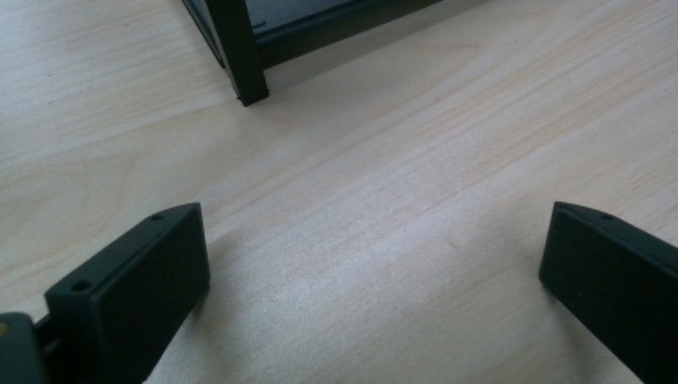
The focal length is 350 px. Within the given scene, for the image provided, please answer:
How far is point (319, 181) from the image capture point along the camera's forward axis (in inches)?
5.82

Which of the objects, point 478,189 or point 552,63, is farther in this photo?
point 552,63

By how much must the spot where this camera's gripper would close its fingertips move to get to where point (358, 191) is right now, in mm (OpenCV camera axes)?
(-1, -8, 32)

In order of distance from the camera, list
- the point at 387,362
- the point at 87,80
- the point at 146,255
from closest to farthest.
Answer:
1. the point at 146,255
2. the point at 387,362
3. the point at 87,80

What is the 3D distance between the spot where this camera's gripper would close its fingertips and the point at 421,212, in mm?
37

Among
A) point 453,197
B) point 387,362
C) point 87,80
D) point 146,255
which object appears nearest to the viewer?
point 146,255

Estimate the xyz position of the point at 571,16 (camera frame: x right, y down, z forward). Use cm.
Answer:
(13.5, -10.2, 20.0)

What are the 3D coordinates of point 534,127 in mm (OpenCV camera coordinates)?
(92, -31, 162)

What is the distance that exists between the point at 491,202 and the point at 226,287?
0.362 feet

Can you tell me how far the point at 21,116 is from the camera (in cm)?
16.4

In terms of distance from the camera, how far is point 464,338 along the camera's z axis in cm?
11.9

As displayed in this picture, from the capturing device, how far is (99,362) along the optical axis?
0.059 meters

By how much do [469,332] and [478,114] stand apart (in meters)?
0.099

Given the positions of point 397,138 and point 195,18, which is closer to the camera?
point 397,138

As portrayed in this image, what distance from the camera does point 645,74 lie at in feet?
0.585

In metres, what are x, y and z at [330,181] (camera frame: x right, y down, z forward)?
(-0.004, -0.005, 0.148)

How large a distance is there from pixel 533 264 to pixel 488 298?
0.023 m

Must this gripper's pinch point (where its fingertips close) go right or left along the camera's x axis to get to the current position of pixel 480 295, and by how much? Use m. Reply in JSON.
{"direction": "right", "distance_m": 0.042}

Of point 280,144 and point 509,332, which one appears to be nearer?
point 509,332

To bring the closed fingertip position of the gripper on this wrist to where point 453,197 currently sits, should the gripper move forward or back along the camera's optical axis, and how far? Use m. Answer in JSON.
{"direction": "forward", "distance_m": 0.031}

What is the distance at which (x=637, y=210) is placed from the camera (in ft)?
0.467

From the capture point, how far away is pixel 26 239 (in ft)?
0.445

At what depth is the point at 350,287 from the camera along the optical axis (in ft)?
0.418

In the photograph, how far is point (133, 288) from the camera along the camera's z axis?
6.6 cm

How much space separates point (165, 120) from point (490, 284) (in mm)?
158

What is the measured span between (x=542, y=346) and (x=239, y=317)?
0.106 metres

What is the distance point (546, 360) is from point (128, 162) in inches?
7.11
